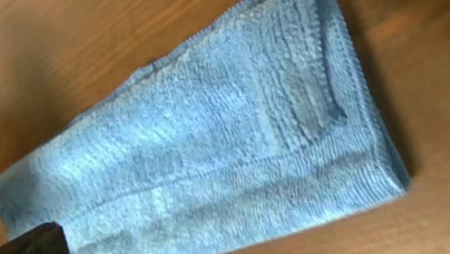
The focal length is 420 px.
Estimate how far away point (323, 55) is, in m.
0.180
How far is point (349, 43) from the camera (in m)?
0.177
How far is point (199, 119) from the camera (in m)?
0.216
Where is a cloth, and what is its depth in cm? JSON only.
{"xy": [233, 150], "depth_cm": 20.9}
